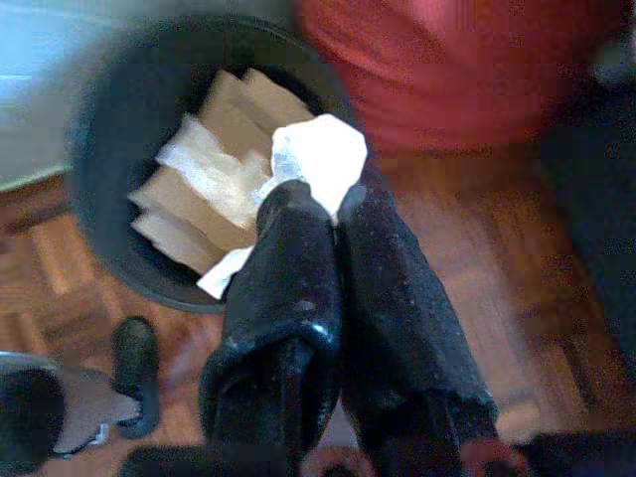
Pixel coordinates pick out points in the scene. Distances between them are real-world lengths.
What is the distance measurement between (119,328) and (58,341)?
0.112m

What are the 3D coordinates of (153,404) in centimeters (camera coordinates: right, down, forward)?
(-24.8, 25.9, 60.9)

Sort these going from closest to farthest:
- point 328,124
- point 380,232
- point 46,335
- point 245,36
point 380,232 < point 328,124 < point 245,36 < point 46,335

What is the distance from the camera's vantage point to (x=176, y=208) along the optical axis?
19.09 inches

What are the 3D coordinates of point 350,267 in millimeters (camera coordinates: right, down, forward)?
(5, 5, 64)

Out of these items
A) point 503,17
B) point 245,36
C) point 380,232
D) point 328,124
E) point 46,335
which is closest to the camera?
point 380,232

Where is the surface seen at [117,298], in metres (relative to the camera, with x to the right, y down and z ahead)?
(-0.316, 0.101, 0.636)

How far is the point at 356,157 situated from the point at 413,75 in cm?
39.5

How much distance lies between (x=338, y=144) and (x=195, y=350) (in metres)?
0.606

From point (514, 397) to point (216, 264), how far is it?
540mm

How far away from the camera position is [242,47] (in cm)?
43.8

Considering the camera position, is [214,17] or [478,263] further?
[478,263]

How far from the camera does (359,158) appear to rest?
9.0 centimetres

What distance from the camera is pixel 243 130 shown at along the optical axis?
1.603ft

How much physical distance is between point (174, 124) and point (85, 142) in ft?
0.433

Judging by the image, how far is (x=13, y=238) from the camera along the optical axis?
644 millimetres

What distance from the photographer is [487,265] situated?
2.172ft

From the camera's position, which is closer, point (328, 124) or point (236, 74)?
point (328, 124)

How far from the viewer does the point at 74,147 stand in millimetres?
366

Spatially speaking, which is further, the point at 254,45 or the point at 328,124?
the point at 254,45

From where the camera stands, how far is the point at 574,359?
2.148 feet

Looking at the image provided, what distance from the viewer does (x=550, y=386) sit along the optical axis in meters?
0.658

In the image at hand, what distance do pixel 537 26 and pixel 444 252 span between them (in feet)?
1.195
